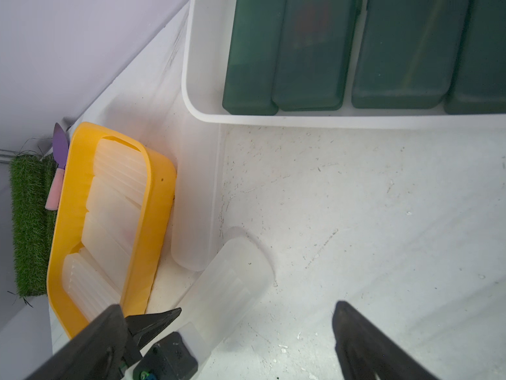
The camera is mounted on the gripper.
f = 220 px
the yellow tray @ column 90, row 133 distance along gripper axis = 35.1 cm
the yellow tray left/right of gripper = Left
